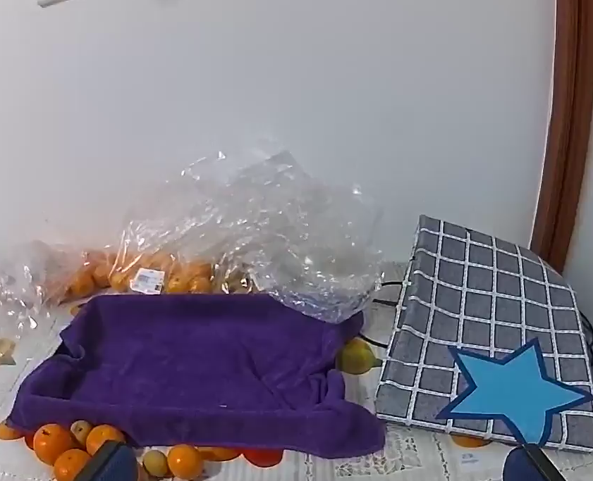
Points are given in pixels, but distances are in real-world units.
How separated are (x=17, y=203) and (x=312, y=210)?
1.818ft

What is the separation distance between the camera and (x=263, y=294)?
0.545 m

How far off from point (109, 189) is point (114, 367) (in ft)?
1.113

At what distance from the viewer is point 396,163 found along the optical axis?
67.0cm

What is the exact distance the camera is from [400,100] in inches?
24.84

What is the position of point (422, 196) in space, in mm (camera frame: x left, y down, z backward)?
(-204, -77, -689)

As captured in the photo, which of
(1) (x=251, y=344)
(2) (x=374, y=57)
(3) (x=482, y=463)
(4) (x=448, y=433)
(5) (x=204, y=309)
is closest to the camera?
(3) (x=482, y=463)

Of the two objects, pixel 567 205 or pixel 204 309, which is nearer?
pixel 204 309

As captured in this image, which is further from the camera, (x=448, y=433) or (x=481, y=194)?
(x=481, y=194)

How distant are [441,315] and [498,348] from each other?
0.080m

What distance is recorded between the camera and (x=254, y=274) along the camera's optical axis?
58.8 centimetres

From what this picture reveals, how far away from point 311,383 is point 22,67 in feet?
2.264

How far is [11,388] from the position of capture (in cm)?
43.7

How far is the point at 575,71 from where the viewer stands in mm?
549

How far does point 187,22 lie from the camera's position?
23.12 inches

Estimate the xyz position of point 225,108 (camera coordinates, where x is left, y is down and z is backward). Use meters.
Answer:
(0.109, -0.206, -0.641)

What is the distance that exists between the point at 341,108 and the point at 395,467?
0.502 metres

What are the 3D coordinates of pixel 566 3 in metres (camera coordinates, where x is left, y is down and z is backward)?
(-0.405, -0.400, -0.513)

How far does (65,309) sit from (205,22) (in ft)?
1.571

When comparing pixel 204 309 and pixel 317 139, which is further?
pixel 317 139

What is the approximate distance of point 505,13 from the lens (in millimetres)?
563

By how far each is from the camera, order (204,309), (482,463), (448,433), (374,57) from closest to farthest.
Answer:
(482,463) < (448,433) < (204,309) < (374,57)

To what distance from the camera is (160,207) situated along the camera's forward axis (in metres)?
0.648
